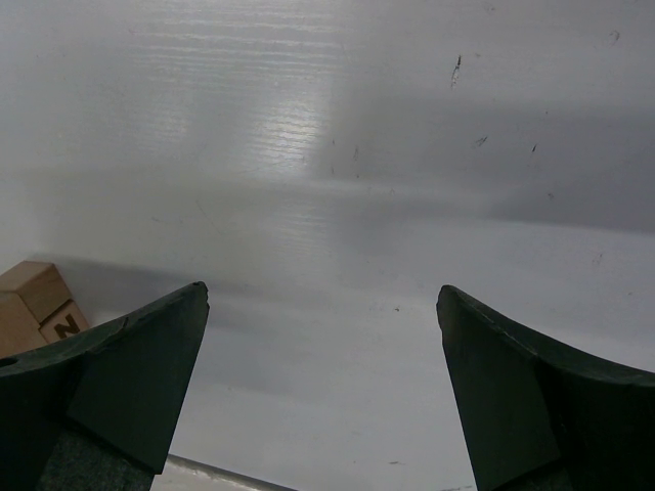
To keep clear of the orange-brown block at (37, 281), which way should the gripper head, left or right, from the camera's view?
Right
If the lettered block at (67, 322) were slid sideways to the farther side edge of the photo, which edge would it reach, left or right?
Right
